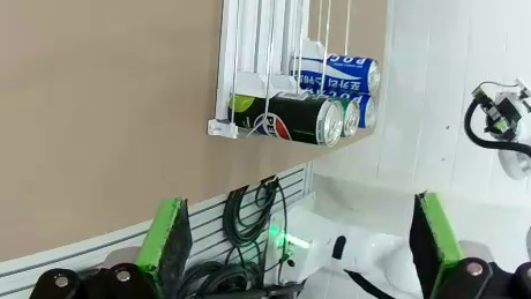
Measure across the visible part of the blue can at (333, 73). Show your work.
Physical span ~ 12.0 cm
Endpoints: (301, 71), (379, 76)
Apparent span = sqrt((379 - 301)**2 + (76 - 71)**2) = 78 px
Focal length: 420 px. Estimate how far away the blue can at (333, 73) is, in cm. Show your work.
Distance from the camera = focal length * physical span / apparent span = 420 * 12.0 / 78 = 64.6 cm
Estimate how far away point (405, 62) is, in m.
1.900
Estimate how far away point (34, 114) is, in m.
0.327
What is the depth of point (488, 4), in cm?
165.8
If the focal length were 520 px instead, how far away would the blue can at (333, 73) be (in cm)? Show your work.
Distance from the camera = focal length * physical span / apparent span = 520 * 12.0 / 78 = 80.0 cm
